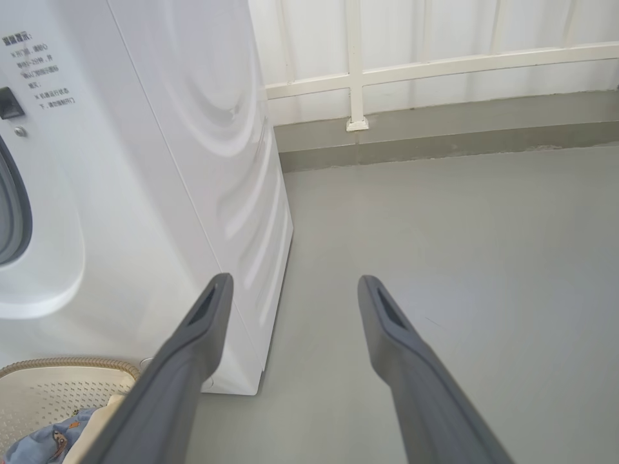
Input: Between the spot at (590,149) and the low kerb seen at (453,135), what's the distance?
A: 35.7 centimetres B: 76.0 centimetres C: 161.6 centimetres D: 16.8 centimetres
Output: A
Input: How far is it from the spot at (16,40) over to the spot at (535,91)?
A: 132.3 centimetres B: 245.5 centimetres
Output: A
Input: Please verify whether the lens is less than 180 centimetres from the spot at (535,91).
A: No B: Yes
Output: B
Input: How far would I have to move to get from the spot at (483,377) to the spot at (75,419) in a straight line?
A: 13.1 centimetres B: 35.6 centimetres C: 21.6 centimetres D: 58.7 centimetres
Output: D
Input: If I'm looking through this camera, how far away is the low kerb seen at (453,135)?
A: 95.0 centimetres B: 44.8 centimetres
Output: A
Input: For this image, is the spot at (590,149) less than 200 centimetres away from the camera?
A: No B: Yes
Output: B
